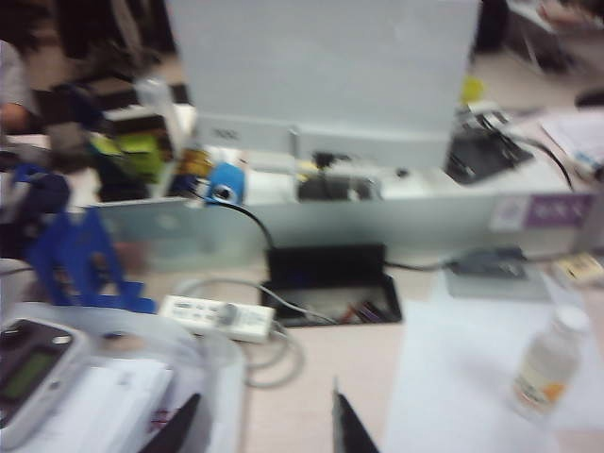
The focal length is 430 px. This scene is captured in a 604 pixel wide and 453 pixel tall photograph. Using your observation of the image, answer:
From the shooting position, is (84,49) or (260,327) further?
(84,49)

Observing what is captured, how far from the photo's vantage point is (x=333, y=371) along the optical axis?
0.70 metres

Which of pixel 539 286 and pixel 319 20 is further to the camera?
pixel 539 286

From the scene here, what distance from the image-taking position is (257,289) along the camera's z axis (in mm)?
833

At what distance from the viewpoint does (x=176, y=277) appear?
85.7 cm

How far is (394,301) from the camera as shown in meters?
0.80

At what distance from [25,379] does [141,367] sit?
0.15m

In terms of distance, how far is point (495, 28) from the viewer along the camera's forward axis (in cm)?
354.1

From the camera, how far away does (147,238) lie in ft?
2.64

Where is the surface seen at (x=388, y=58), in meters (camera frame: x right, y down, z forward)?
(0.137, -0.296, 0.754)

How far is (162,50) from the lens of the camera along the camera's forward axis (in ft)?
11.11

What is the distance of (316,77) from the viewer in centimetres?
79.7

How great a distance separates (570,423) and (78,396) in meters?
0.70

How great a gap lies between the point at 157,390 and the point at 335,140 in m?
0.55

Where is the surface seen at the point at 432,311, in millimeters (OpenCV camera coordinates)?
(223, 153, 781)

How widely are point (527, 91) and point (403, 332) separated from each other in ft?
9.84

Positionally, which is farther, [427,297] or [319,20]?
[427,297]
